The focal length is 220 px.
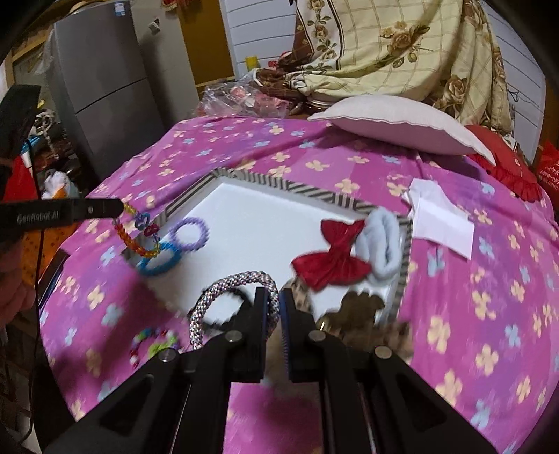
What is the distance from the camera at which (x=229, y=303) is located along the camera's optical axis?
225 millimetres

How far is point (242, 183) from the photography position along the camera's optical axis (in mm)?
360

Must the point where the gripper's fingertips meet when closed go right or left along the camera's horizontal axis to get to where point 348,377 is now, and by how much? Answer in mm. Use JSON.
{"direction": "right", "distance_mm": 24}

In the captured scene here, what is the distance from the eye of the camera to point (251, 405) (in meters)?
0.152

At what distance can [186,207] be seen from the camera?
1.111 ft

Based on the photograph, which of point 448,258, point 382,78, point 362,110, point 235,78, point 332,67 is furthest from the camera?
point 235,78

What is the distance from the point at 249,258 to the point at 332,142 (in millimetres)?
357

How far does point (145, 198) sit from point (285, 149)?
12.87 inches

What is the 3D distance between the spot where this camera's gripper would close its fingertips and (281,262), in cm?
12.5

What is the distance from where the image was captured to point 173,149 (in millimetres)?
575

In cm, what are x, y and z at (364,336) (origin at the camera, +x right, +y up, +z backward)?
(6.7, -6.9, -13.0)

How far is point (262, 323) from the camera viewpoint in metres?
0.091

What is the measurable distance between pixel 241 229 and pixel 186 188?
0.174 metres

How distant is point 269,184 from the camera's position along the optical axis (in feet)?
1.072

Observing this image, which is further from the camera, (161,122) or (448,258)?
(161,122)

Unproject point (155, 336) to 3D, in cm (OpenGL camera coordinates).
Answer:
(-13.3, -11.4, -20.5)

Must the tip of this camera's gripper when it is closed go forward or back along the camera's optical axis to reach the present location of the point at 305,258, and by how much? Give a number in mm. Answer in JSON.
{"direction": "forward", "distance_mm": 105}

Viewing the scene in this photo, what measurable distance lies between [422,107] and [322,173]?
294 millimetres

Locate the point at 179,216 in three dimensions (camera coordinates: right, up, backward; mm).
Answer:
(-150, 37, -331)

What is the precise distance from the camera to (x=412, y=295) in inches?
7.64

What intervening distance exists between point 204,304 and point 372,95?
1.785ft

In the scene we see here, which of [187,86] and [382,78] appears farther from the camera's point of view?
[187,86]

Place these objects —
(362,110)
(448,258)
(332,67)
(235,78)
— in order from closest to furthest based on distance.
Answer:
(448,258)
(362,110)
(332,67)
(235,78)

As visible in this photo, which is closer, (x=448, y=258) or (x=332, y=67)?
(x=448, y=258)

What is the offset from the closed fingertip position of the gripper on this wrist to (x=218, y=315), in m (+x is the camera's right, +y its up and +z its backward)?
(-0.056, -0.047, -0.087)

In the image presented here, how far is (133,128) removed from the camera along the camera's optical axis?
1.023 m

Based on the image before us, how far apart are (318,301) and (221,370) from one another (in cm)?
16.9
